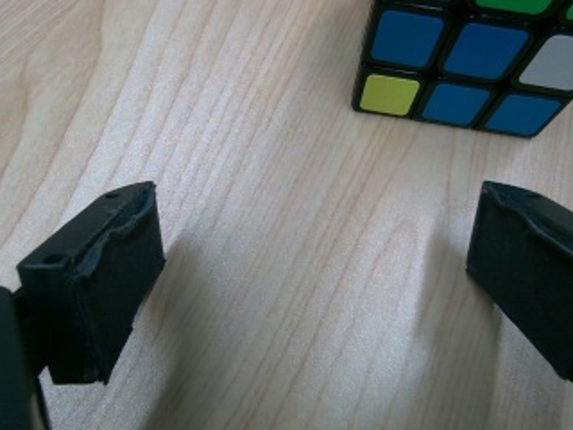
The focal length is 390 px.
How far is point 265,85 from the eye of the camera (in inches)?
4.93

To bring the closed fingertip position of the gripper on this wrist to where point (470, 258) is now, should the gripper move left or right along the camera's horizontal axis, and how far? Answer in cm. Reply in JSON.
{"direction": "right", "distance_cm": 3.7}

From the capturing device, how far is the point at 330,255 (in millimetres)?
102

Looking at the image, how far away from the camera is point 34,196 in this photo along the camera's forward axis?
10.9cm

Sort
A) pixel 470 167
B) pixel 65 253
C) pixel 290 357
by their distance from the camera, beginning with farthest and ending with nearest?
1. pixel 470 167
2. pixel 290 357
3. pixel 65 253

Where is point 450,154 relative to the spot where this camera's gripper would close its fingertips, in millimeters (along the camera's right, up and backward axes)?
(38, 20, -3)

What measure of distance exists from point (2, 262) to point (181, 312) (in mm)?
50

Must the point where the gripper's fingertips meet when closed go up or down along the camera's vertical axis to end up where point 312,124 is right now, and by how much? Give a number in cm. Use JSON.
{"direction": "up", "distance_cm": 3.0}

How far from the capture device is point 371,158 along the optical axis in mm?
114

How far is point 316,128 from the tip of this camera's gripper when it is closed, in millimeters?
29

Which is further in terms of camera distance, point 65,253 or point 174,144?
point 174,144

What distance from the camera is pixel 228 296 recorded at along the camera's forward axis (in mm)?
98

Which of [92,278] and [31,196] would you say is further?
[31,196]

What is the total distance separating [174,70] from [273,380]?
100 mm

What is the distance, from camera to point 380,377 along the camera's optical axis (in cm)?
9.0

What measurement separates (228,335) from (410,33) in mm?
85

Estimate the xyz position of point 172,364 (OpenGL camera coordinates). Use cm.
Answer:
(-2.7, -3.5, -9.1)

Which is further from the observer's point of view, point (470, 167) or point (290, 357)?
point (470, 167)

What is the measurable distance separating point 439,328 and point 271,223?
0.164ft

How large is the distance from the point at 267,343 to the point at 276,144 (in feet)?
0.186

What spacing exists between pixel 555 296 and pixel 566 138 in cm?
7.1

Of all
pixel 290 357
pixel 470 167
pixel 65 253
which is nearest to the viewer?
pixel 65 253

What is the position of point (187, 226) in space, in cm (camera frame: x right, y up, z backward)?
(-2.7, -0.3, -10.5)

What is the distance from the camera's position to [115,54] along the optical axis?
131 mm

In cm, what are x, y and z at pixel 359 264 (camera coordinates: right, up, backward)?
(1.9, -1.3, -10.1)

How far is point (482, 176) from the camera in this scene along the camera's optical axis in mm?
112

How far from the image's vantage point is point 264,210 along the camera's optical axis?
10.7cm
